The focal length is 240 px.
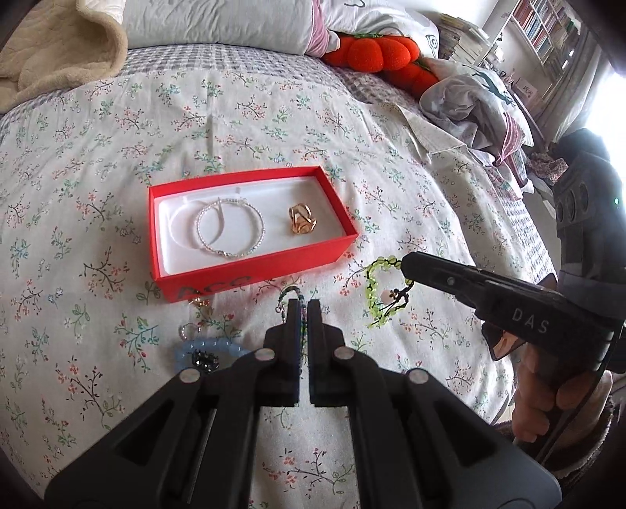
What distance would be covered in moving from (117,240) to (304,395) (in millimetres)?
235

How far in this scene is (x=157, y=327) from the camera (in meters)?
0.179

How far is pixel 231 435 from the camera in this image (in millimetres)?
44

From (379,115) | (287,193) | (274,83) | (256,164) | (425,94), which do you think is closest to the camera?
(287,193)

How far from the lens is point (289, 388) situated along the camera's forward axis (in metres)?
0.067

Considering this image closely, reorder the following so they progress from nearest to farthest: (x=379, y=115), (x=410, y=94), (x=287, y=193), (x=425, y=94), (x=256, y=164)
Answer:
(x=287, y=193)
(x=256, y=164)
(x=379, y=115)
(x=425, y=94)
(x=410, y=94)

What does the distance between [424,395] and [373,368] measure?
0.066 ft

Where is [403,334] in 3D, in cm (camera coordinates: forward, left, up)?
(24.6, -11.6, -10.1)

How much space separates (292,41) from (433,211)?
585mm

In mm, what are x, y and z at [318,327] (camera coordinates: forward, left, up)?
(97, -7, -34)

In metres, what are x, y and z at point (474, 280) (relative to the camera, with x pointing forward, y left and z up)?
(0.103, -0.091, -0.018)

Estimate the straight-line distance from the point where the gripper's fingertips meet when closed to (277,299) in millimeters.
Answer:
92

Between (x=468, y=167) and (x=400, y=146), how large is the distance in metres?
0.175

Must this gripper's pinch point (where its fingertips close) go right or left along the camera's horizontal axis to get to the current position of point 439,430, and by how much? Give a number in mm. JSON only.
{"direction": "right", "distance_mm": 36}

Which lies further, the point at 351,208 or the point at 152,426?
the point at 351,208

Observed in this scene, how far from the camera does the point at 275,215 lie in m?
0.228

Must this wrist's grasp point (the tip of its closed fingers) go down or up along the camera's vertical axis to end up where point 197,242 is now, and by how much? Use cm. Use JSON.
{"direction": "up", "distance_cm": 3.8}

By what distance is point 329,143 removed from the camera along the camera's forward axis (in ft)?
1.296

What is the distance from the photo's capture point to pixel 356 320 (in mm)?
238

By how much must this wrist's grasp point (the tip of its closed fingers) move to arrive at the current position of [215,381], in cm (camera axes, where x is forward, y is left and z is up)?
(-6.4, 2.8, -1.0)

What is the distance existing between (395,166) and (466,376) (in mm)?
364

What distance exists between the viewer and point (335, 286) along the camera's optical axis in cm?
25.0

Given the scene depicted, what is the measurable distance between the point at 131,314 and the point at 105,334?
0.036m

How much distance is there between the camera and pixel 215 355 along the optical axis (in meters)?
0.185

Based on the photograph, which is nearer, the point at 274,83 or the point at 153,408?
the point at 153,408

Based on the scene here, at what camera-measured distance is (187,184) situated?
0.198 m
